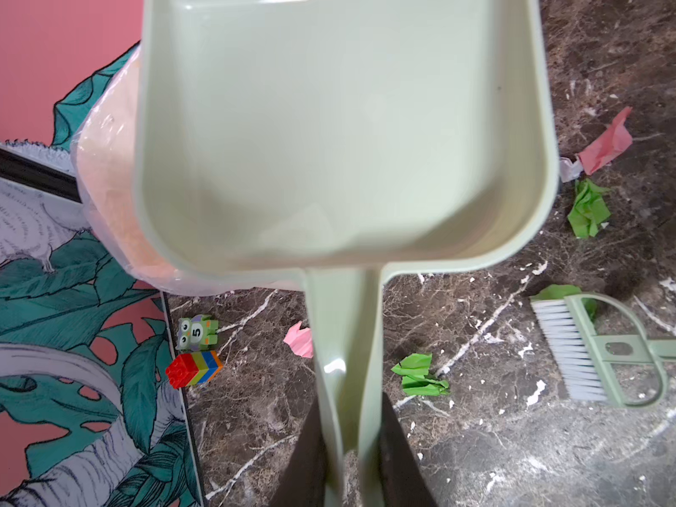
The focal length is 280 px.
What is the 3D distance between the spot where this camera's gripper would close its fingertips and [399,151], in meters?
0.09

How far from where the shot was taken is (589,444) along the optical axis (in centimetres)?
29.3

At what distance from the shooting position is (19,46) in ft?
1.23

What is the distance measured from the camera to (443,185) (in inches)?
3.87

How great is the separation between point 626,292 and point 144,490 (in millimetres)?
677

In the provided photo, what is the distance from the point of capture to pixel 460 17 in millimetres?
97

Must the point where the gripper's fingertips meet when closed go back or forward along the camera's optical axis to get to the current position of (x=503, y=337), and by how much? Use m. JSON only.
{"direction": "forward", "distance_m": 0.245}

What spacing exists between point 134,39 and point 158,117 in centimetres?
46.7

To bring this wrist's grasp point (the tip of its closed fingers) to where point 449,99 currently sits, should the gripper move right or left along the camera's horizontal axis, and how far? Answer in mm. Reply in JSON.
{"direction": "right", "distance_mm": 36}

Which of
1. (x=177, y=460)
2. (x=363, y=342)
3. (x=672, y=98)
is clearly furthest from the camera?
(x=177, y=460)

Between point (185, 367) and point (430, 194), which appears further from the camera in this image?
point (185, 367)

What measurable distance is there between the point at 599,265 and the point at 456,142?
0.35 m

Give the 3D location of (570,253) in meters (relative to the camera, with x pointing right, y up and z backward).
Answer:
(0.283, 0.001, -0.332)

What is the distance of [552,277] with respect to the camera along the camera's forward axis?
0.33 m

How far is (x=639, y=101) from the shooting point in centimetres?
33.4

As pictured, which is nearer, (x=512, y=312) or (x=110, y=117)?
(x=110, y=117)

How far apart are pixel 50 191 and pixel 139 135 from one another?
62.5cm

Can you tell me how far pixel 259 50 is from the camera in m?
0.11

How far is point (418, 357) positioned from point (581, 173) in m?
0.30

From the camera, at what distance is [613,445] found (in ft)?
0.94

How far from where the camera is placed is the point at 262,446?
42.6 cm

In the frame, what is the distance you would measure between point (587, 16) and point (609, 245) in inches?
12.28

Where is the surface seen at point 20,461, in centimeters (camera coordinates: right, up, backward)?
(-35.8, -22.0, -34.6)

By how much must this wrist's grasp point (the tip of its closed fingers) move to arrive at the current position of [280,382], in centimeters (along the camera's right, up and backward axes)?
(-8.9, -13.2, -34.0)

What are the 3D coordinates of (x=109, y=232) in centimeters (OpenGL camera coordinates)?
(-16.8, 1.5, -21.8)

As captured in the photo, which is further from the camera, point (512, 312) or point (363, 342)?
point (512, 312)

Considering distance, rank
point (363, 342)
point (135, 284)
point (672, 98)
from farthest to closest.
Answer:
point (135, 284) → point (672, 98) → point (363, 342)
